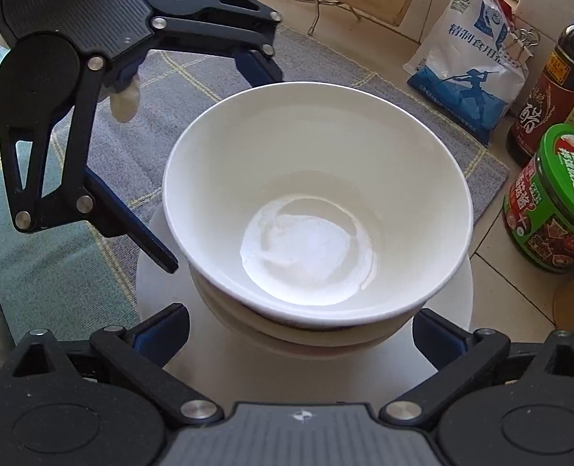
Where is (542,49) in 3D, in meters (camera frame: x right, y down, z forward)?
(0.296, -0.216, 0.280)

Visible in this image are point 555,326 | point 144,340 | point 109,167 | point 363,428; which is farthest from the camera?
point 109,167

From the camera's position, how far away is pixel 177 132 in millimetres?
291

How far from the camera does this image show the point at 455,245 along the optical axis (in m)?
0.102

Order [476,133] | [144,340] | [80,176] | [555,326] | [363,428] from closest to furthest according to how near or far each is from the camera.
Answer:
[363,428] → [144,340] → [80,176] → [555,326] → [476,133]

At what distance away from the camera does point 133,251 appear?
0.228 m

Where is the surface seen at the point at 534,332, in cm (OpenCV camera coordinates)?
(18.4, 7.5, 20.4)

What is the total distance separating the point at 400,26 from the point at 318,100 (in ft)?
1.322

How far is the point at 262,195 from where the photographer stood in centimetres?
15.1

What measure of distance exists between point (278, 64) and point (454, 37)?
0.196 metres

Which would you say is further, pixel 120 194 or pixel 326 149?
pixel 120 194

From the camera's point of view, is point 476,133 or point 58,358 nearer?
point 58,358

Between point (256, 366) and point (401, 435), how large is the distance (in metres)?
0.130

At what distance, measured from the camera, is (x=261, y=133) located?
138 mm

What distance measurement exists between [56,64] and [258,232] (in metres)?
0.122

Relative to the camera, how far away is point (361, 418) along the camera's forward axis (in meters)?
0.054

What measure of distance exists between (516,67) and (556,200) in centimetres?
17.2

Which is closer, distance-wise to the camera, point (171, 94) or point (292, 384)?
point (292, 384)

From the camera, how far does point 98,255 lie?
225mm

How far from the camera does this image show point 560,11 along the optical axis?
23.5 cm

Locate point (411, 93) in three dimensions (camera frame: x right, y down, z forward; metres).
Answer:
(0.134, -0.151, 0.338)

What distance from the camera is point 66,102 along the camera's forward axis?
0.392 ft

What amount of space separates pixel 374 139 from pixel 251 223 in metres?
0.063
